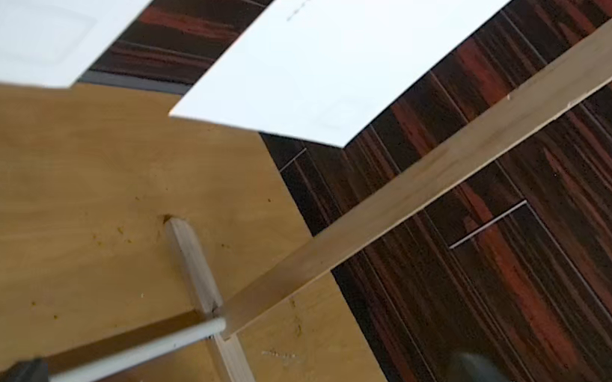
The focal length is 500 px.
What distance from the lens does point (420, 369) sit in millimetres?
729

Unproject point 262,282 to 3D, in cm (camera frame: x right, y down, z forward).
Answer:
(-4.2, 7.4, 46.9)

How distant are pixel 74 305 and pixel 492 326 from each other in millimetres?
492

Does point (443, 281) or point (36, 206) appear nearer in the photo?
point (36, 206)

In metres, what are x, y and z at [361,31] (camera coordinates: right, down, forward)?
(0.018, -0.050, 0.166)

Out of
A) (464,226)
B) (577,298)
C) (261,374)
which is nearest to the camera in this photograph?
(261,374)

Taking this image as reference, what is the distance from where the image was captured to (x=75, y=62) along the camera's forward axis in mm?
107

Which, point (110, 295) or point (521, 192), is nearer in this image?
point (110, 295)

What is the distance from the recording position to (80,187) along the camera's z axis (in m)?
0.466

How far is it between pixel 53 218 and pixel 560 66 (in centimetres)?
40.3

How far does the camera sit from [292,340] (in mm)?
595

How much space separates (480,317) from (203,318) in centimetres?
35.9

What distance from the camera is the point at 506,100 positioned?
348 mm

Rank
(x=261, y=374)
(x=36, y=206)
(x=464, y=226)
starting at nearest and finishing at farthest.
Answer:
(x=36, y=206), (x=261, y=374), (x=464, y=226)

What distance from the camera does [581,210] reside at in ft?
2.028

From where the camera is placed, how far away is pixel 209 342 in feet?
1.621

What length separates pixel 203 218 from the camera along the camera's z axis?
579 millimetres

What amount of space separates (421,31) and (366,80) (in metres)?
0.027

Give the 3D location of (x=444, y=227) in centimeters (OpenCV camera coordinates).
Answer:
(17.3, 3.8, 69.4)

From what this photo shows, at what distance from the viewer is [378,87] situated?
0.673ft

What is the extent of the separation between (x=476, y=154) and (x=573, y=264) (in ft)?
1.098

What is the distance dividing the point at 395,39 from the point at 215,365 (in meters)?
0.388
